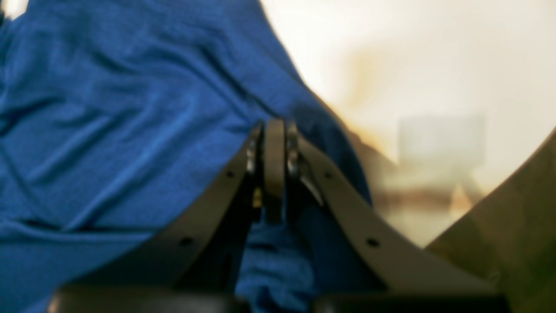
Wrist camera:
i need the depth for the spot at (493, 118)

0.14 m

What is the depth value of the spot at (330, 258)?

0.07 m

Which one is more in the foreground, the spot at (252, 31) or the spot at (275, 164)?

the spot at (275, 164)

How far away from the viewer does the spot at (502, 166) sit?

0.15 m

Estimate the distance between the camera and the spot at (132, 99).

0.17 m

Depth estimate for the spot at (74, 143), please.

0.18 m

